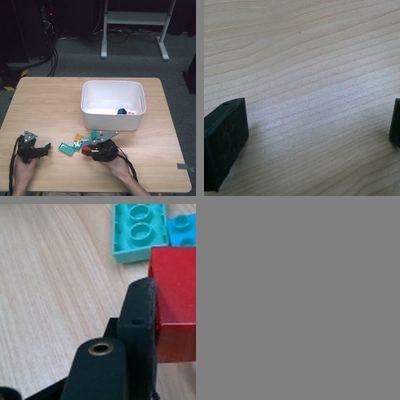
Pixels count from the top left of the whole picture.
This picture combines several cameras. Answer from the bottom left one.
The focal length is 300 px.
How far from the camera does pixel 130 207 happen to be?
0.619 feet

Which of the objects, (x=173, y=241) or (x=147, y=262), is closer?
(x=173, y=241)

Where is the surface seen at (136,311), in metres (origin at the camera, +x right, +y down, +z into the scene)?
(0.010, 0.003, 0.080)

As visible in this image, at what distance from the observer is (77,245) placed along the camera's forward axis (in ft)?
0.652

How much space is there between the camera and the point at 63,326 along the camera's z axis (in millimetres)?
169

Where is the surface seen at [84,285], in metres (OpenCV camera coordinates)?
(-0.007, -0.010, 0.179)

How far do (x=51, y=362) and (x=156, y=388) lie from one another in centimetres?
5.7

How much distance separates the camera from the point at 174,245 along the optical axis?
0.478 ft

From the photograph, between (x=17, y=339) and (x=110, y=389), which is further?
(x=17, y=339)

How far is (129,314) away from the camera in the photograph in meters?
0.079

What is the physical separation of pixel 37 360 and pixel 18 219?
0.386 feet

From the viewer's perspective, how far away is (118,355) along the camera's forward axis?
0.069 metres

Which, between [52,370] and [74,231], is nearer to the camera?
[52,370]

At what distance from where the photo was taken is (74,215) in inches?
8.48

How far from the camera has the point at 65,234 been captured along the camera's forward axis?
20.8 centimetres

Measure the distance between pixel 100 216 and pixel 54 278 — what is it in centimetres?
5.4

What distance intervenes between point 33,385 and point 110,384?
10.4 centimetres
